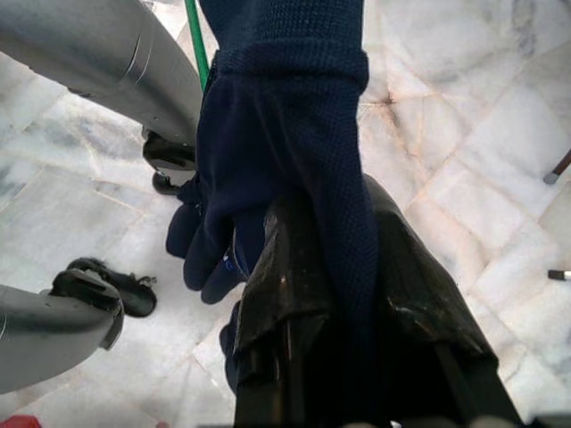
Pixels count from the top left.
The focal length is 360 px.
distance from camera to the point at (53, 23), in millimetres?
Roughly 222 mm.
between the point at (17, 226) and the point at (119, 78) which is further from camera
My answer is the point at (17, 226).
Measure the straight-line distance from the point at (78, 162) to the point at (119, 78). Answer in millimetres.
roughly 569 mm
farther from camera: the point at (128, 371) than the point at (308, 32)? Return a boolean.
true
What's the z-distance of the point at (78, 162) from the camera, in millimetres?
It's 754 mm away.
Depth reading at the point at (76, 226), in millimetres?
It's 725 mm away.
